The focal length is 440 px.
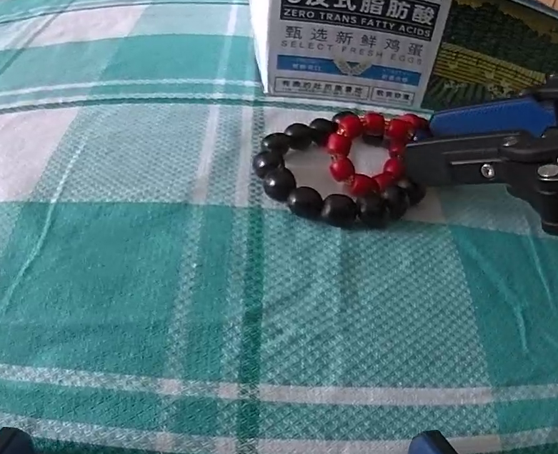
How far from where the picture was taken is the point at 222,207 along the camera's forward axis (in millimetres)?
164

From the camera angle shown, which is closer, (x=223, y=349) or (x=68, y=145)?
(x=223, y=349)

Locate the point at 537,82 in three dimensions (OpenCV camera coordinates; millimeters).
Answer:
(152, -90, 217)

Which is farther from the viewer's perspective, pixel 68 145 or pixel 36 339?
pixel 68 145

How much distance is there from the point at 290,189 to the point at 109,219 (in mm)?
68

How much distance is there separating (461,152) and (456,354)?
0.230ft

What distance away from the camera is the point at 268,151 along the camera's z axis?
0.18 m

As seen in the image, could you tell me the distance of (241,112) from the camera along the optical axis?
21.3cm

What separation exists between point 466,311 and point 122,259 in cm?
12.1

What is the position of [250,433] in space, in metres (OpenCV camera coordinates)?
(-0.007, 0.054, 0.107)

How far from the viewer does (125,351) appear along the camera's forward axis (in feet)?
0.39

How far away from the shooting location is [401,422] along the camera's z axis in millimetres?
114

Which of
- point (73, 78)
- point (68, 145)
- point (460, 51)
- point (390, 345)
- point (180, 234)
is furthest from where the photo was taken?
point (73, 78)

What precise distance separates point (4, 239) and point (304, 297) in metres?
0.11

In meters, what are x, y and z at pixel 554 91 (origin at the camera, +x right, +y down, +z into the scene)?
(0.121, -0.064, 0.160)

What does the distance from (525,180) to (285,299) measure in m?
0.09

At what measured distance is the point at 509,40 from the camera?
20.1 cm

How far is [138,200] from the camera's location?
163mm

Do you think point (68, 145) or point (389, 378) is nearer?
point (389, 378)

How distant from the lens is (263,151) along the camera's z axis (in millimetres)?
179

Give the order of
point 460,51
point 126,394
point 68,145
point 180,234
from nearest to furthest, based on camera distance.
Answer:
point 126,394
point 180,234
point 68,145
point 460,51

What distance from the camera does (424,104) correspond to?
0.23 m

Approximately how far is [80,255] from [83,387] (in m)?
0.05
